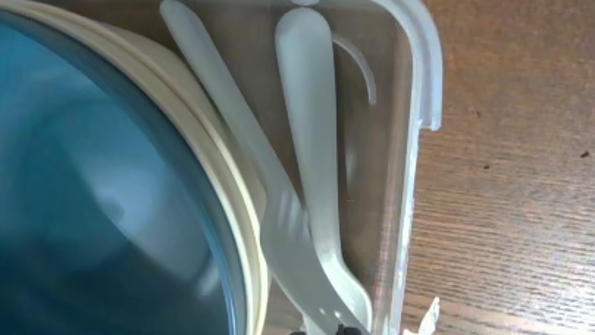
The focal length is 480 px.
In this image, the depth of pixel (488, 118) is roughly 7 inches.
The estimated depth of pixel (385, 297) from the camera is 9 inches.
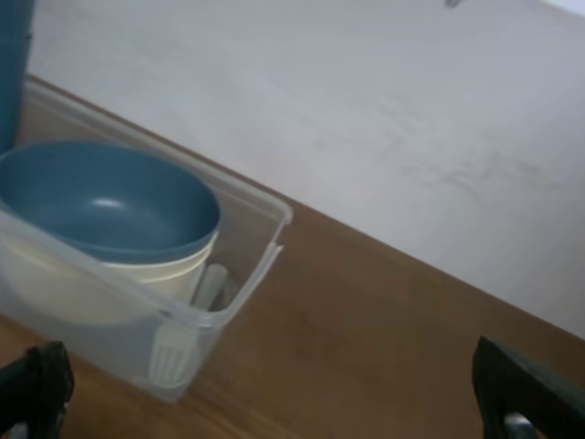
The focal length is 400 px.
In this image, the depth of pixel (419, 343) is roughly 18 inches.
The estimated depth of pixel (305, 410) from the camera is 12 inches.
